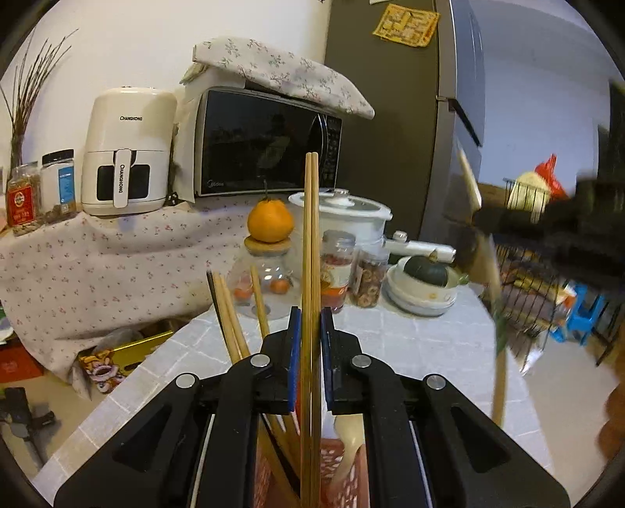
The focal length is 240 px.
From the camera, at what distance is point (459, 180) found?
789 mm

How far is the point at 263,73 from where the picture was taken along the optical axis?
16.69 inches

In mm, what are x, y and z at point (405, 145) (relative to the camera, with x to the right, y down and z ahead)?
(321, -379, 724)

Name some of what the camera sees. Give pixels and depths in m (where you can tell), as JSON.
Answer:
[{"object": "pink basket", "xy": [363, 482]}, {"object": "pale spoon", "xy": [347, 441], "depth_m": 0.125}]

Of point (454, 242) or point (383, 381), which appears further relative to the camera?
point (454, 242)

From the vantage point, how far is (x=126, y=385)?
0.210 metres

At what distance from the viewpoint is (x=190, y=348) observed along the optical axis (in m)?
0.309

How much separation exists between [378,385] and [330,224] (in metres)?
0.401

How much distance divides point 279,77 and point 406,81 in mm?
494

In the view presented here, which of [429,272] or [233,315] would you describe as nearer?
[233,315]

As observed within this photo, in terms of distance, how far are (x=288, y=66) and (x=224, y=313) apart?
1.955 ft

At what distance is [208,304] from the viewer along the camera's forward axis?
1.863ft

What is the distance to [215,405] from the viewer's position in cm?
6.1

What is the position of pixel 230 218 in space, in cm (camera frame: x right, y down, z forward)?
(-20.7, -9.5, 58.2)

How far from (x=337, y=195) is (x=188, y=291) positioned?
1.402 ft

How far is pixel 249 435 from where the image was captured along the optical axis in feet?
0.148

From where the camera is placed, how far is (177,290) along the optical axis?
51.6 centimetres

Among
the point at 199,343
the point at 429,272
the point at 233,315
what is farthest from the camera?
the point at 429,272
